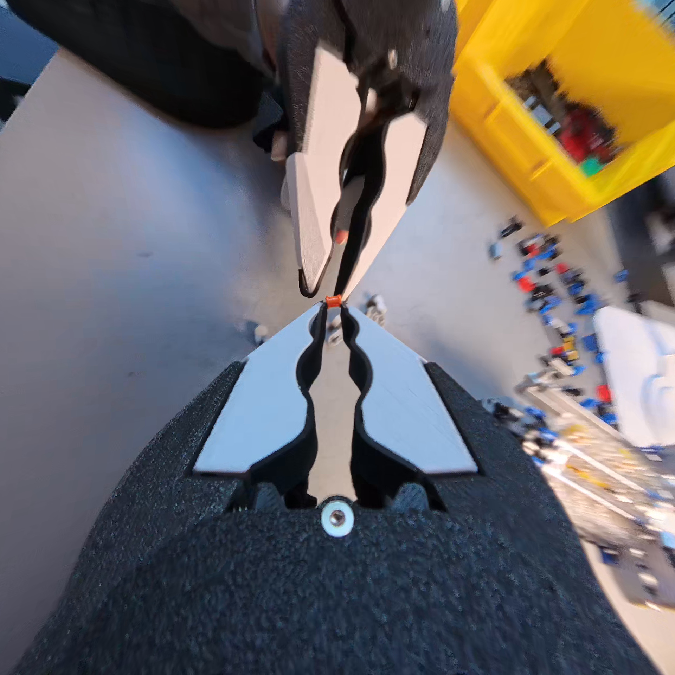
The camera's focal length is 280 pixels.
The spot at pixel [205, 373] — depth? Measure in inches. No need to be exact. Roughly 6 inches from the viewpoint.
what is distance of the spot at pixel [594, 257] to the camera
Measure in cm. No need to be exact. Looks like 34 centimeters.
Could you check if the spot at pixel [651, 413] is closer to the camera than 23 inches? yes
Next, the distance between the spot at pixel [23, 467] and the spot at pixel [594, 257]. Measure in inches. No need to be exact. The distance is about 21 inches.
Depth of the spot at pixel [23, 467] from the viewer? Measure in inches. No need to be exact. Depth: 5 inches.
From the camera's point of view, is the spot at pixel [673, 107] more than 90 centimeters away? no
